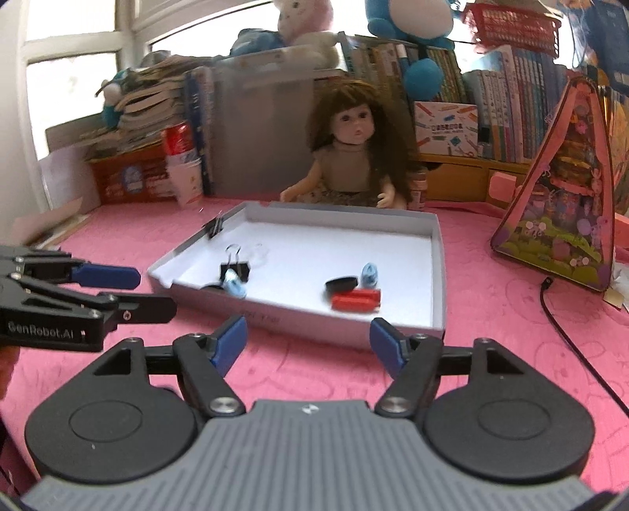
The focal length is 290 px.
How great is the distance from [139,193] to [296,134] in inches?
17.73

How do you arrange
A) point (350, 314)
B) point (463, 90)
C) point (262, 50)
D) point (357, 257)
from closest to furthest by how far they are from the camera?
1. point (350, 314)
2. point (357, 257)
3. point (463, 90)
4. point (262, 50)

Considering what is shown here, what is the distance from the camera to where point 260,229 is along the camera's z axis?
44.1 centimetres

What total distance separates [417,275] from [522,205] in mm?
165

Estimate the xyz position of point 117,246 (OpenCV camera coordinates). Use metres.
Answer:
(-0.342, -0.007, 0.439)

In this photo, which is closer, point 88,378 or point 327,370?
point 88,378

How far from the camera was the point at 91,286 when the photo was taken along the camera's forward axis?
16.8 cm

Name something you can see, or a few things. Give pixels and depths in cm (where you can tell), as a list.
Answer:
- small binder clip (214, 227): 39.9 cm
- pink triangular toy house (566, 196)
- doll (350, 165): 44.7 cm
- black cable (566, 338)
- black disc (341, 285): 28.7 cm
- shallow grey tray (439, 251): 29.7 cm

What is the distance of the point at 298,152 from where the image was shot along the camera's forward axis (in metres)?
0.544

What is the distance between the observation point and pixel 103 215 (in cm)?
61.1

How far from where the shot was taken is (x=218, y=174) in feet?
1.971

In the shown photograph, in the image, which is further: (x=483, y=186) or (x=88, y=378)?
(x=483, y=186)

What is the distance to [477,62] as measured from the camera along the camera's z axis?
0.431 metres

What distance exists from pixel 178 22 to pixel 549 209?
104.1 cm

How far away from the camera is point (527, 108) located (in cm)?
39.0

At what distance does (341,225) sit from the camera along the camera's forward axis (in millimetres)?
427

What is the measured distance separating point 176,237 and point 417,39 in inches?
23.02

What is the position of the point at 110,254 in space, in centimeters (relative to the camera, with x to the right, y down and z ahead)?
(-33.8, 0.7, 41.3)
